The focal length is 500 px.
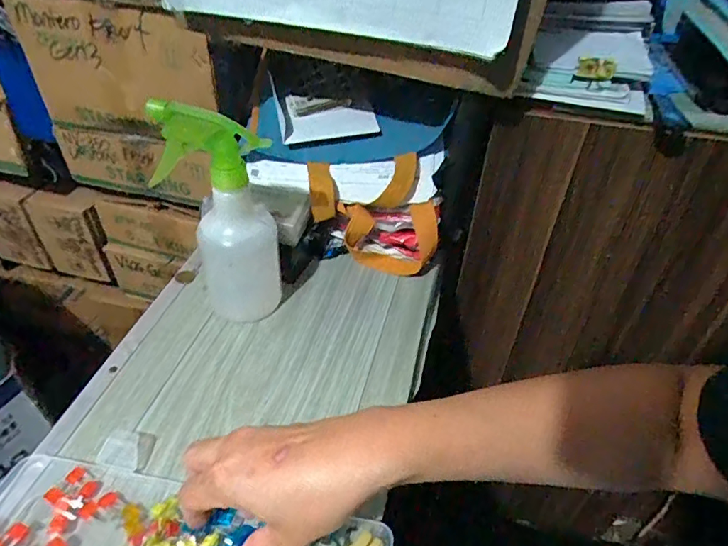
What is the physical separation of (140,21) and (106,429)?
440 millimetres

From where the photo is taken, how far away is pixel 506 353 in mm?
731

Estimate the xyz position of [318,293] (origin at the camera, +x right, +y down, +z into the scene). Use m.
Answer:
(-0.048, 0.022, 0.515)

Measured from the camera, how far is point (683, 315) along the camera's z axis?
2.079 feet

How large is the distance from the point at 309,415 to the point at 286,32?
1.059ft

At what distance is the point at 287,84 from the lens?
548mm

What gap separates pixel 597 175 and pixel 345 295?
0.990 ft

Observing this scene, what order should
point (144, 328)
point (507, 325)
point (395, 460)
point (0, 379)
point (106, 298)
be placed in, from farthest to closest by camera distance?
point (106, 298) → point (0, 379) → point (507, 325) → point (144, 328) → point (395, 460)

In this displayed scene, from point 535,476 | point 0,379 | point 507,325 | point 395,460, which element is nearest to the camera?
point 395,460

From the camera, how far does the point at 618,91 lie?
1.508 feet

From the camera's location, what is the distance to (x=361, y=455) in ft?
0.878

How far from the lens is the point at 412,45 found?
39.9 cm

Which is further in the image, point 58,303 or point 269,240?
point 58,303

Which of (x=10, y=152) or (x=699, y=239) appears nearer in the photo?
(x=699, y=239)

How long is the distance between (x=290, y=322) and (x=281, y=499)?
23.5cm

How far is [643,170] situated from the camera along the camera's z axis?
514mm

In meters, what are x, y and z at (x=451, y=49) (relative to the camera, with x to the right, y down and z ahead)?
(0.070, -0.179, 0.396)

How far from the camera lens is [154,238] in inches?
32.12

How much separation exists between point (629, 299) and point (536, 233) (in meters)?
0.158

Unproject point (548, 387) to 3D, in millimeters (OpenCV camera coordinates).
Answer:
(119, 74, 319)

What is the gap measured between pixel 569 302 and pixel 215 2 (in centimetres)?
55.7

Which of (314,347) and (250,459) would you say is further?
(314,347)

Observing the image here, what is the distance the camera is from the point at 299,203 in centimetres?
49.9
